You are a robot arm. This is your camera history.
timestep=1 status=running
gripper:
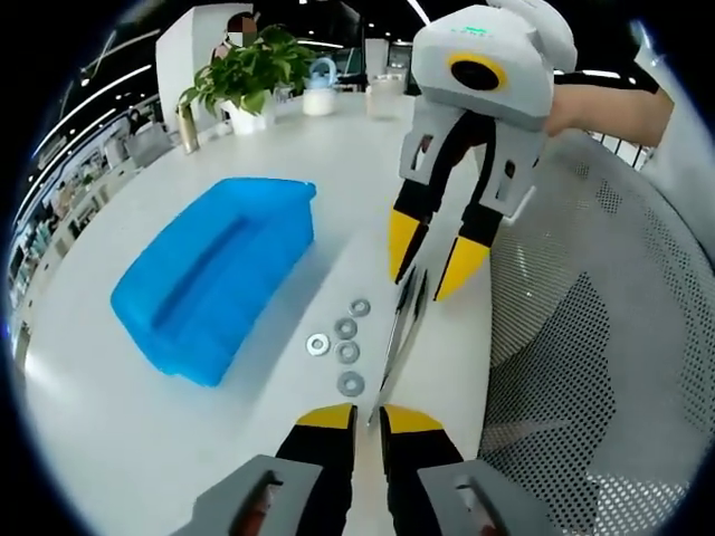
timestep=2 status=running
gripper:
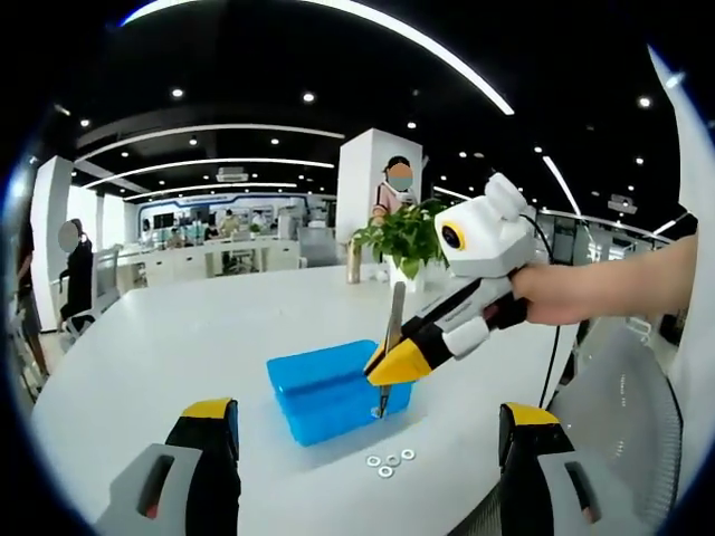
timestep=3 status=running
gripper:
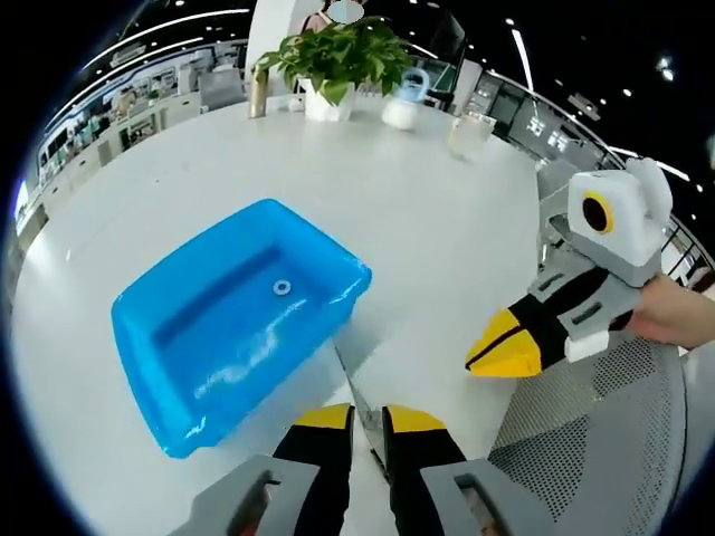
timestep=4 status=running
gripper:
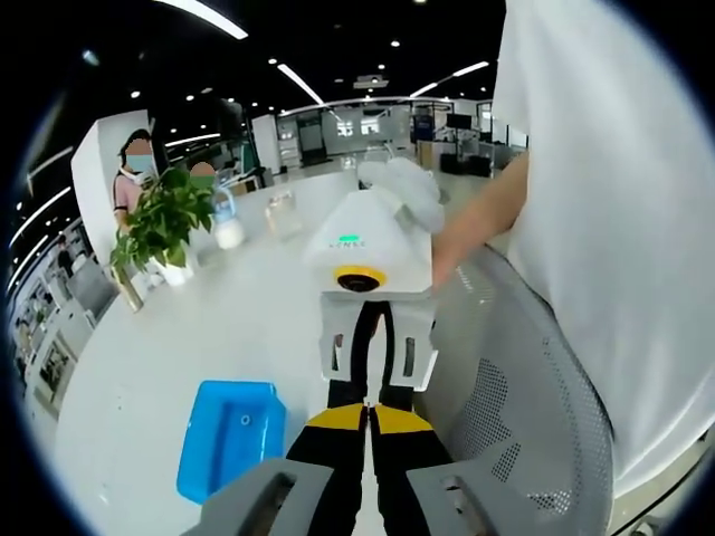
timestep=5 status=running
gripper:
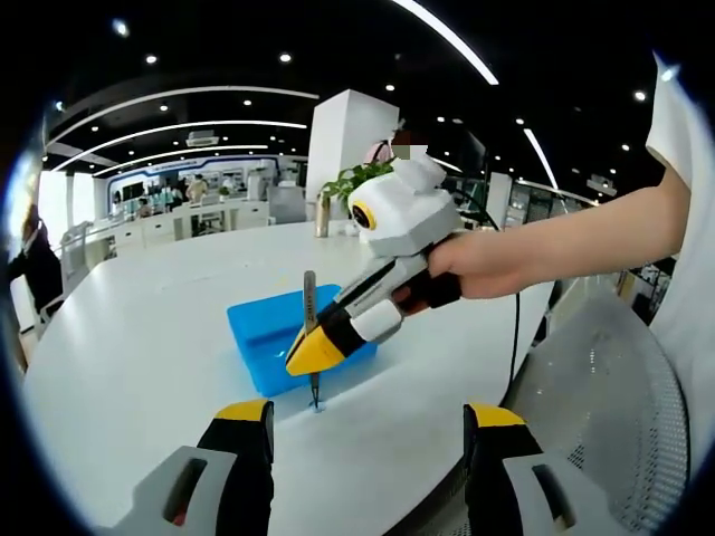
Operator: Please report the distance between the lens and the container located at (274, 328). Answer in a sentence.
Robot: The camera is 30.3cm from the container located at (274, 328).
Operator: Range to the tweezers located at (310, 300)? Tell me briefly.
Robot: Close to 17.5cm.
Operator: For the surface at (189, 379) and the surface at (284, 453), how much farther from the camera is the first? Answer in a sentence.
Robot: It's 4.7cm farther away.
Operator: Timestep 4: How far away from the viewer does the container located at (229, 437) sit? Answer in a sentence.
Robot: I'd say 22.9cm.
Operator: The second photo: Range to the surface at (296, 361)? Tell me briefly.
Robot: 30.6cm or so.
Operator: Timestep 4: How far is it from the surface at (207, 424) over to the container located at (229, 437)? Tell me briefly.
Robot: Looks like 3.5cm.
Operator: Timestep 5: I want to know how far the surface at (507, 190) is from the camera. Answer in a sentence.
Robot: That's 472.6cm.
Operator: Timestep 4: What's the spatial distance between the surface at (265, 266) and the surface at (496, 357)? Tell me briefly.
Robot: Somewhere around 55.5cm.
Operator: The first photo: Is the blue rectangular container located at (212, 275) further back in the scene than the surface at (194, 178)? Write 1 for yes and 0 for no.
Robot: 0
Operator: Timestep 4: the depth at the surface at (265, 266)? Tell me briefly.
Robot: Depth: 56.9cm.
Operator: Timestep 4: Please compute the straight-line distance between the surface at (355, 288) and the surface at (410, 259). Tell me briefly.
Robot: Roughly 3.3cm in a straight line.
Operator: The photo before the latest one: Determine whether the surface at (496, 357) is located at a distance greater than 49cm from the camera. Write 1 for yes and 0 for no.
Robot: 0
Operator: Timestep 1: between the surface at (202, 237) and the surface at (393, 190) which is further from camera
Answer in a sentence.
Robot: That would be the surface at (393, 190).
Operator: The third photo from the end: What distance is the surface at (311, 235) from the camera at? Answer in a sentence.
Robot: The surface at (311, 235) sits about 17.3cm away.
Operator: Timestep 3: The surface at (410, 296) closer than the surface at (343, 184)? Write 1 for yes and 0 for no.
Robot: 1
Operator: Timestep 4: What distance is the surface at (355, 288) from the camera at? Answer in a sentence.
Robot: It's 12.7cm away.
